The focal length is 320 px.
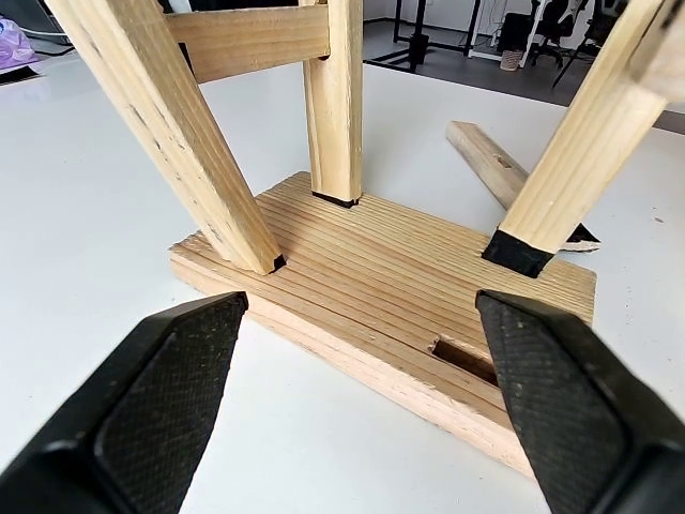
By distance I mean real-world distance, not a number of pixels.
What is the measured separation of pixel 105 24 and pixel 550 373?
0.163 m

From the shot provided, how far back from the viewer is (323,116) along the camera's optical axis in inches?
8.58

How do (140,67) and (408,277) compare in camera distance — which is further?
(408,277)

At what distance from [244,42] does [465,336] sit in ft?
0.580

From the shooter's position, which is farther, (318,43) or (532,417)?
(318,43)

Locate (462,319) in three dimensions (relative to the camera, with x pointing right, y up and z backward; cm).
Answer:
(6.1, -2.3, -17.7)

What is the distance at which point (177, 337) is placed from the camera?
0.065 m

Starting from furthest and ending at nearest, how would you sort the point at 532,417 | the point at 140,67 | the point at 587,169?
the point at 587,169 > the point at 140,67 > the point at 532,417

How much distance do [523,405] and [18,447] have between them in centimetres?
21.0

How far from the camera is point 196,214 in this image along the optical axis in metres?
0.170

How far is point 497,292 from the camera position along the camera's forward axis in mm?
92

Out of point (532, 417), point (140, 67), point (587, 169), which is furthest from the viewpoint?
point (587, 169)

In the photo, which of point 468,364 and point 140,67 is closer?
point 140,67

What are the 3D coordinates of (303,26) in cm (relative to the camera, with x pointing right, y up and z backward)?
(-2.6, 13.3, -17.2)

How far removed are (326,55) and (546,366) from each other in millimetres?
205

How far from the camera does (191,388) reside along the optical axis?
0.226 ft

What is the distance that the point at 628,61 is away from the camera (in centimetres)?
13.1

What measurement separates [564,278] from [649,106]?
10.2 cm

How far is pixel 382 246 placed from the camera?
0.218 m

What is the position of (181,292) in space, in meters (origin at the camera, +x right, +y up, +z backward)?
(-0.116, -0.011, -0.221)

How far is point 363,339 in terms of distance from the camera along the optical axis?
0.163 metres

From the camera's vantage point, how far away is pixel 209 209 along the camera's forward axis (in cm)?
16.2

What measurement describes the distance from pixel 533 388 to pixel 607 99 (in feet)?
0.487
